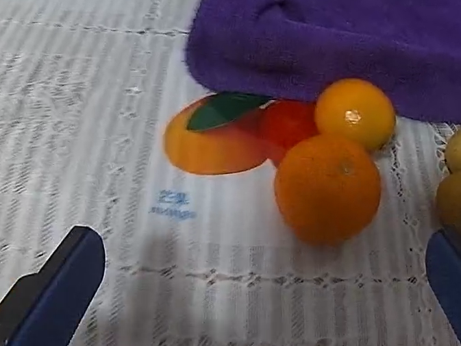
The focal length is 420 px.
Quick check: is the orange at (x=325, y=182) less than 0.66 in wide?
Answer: No
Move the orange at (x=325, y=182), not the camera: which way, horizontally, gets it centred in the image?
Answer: Left
